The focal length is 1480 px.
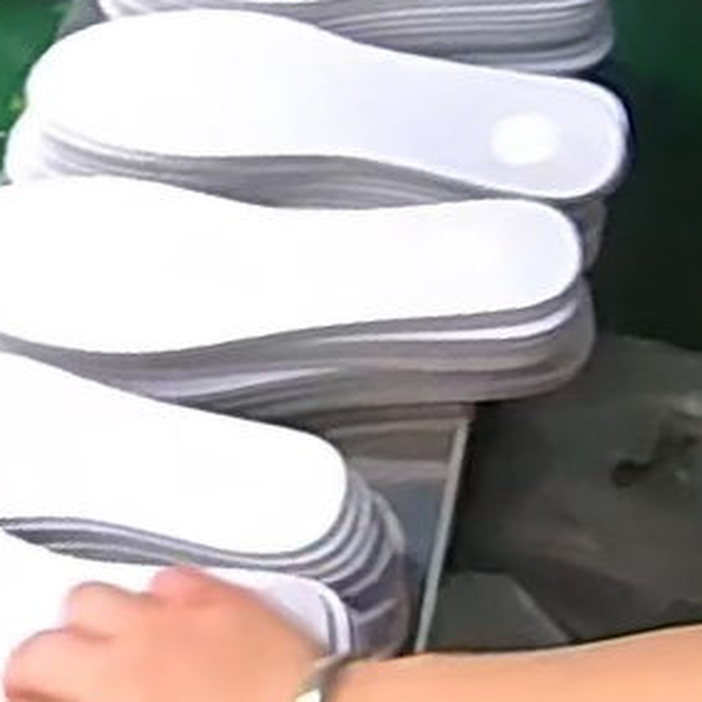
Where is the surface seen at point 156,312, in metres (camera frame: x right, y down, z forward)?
(-0.074, -0.014, 0.567)

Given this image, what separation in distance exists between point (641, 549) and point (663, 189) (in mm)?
536

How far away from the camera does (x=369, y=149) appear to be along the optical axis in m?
0.63

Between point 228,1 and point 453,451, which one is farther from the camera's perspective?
point 228,1

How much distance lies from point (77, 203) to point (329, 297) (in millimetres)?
117

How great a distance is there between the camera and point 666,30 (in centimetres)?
152.4

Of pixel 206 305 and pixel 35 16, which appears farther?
pixel 35 16

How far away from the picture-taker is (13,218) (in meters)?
0.60

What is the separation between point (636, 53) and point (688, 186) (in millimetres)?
148

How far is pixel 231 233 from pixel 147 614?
210mm

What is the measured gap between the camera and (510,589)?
1.23 metres

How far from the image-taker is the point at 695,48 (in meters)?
1.52

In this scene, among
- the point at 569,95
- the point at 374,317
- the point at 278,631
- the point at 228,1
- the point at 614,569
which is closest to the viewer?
the point at 278,631

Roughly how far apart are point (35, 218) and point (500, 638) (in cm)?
73.1

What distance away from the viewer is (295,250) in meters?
0.58

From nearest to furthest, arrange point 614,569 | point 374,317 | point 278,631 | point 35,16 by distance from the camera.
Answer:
point 278,631, point 374,317, point 35,16, point 614,569

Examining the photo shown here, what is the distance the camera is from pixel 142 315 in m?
0.57

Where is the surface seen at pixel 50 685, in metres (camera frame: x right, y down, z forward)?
(-0.083, 0.093, 0.407)

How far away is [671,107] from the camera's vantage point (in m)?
1.55

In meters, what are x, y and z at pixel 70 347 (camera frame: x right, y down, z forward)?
(-0.106, -0.001, 0.562)

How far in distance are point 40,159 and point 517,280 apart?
226 mm

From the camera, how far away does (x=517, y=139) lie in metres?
0.62

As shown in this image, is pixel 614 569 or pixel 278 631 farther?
pixel 614 569
